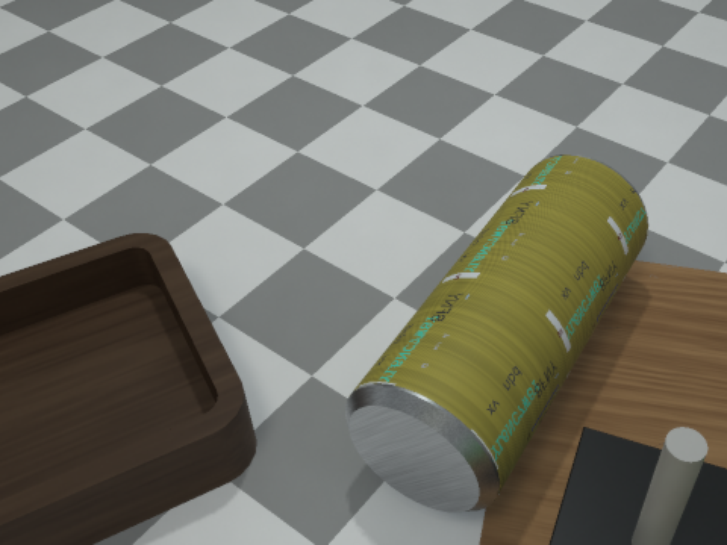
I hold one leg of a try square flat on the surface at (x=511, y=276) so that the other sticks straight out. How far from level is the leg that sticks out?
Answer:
87°
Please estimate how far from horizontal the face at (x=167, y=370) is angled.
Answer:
0°
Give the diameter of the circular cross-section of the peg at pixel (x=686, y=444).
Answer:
10 mm
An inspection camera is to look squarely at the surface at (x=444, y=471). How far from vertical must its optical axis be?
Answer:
90°
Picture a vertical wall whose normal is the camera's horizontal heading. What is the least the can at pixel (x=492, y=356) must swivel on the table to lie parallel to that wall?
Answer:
57°
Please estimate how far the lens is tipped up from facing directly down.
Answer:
46°
